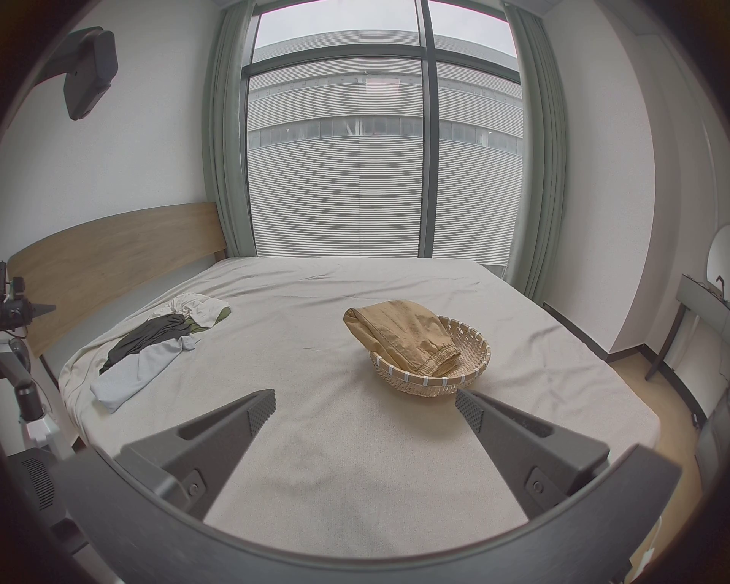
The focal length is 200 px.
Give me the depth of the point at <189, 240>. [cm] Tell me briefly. The distance from the camera to the point at <189, 240> is 102.8 cm.
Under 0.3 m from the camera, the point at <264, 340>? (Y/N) N
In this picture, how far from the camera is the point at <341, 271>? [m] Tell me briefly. Looking through the camera, the point at <341, 271> is about 1.080 m away.
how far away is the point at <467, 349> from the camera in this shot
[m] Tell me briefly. The range from the camera to the point at <467, 349> is 0.441 m.
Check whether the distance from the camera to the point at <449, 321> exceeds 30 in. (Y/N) N
